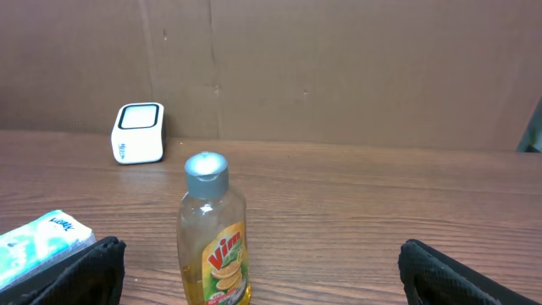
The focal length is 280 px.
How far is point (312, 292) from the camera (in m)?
0.285
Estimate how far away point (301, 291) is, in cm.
28.7
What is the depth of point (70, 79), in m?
0.626
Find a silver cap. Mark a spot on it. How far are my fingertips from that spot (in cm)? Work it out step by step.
Where the fingertips would meet: pixel (267, 252), depth ≈ 9.5 cm
Silver cap: pixel (207, 177), depth ≈ 19.1 cm
Forward = object depth − fingertip depth = 19.1 − 9.5 = 9.6 cm
Right of the fingertips ≈ -4.2 cm
Down from the fingertips ≈ -1.7 cm
Straight-line distance = √(forward² + right² + down²) = √(9.6² + (-4.2)² + (-1.7)²) = 10.6 cm
